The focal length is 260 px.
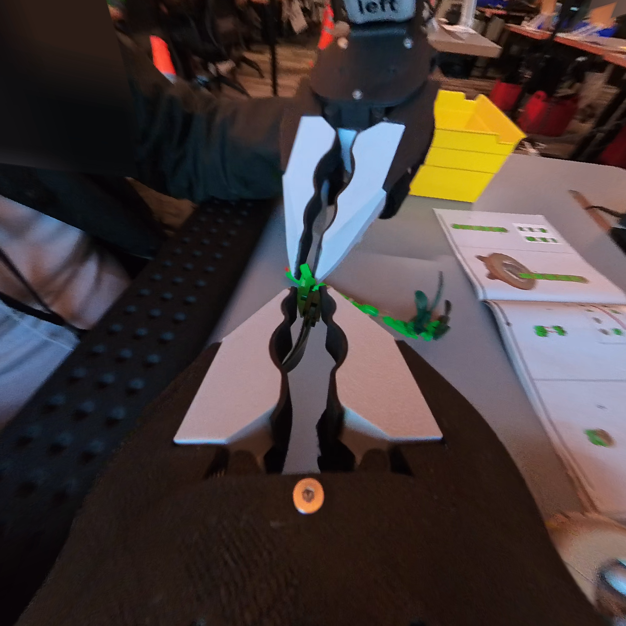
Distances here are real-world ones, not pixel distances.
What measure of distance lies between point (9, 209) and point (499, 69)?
5984 mm

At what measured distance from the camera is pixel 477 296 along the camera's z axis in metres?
0.300

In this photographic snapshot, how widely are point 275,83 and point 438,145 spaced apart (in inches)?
106.00

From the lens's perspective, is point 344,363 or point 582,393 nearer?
point 344,363

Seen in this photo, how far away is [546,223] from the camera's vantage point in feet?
1.347

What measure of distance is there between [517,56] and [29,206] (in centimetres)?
509.8

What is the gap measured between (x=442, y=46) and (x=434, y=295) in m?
1.565

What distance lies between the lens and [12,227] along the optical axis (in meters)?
0.234

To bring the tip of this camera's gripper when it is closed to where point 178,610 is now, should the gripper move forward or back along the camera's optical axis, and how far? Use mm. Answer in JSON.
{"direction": "back", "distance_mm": 115}

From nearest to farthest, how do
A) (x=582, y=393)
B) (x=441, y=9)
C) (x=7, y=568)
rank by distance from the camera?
(x=7, y=568) → (x=582, y=393) → (x=441, y=9)

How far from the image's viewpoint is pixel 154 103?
0.941 feet

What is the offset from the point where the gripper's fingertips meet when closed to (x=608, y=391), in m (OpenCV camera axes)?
(0.263, 0.083, 0.080)

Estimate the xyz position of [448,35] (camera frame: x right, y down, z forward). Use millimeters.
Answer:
(695, -1422, 1344)

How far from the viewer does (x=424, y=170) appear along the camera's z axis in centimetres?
40.3

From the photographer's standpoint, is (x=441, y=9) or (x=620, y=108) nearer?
(x=620, y=108)

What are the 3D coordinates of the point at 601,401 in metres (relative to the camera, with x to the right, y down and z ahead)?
(0.250, 0.077, 0.227)

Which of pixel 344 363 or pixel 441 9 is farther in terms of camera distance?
pixel 441 9

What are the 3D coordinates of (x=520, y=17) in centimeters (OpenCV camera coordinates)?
(288.2, -410.0, 364.8)

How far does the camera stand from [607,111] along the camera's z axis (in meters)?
2.132

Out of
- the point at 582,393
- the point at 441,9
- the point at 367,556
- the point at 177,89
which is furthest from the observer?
the point at 441,9

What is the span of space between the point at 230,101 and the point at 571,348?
1.520 ft

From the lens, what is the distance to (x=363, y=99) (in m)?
0.155

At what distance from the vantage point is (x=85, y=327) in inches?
11.13

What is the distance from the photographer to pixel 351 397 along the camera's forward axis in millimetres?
74

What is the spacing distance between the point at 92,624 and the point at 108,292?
1.181 feet

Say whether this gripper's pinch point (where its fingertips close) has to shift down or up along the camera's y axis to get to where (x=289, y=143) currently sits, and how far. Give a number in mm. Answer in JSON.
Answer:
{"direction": "up", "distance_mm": 93}

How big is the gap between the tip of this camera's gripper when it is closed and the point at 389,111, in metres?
0.118
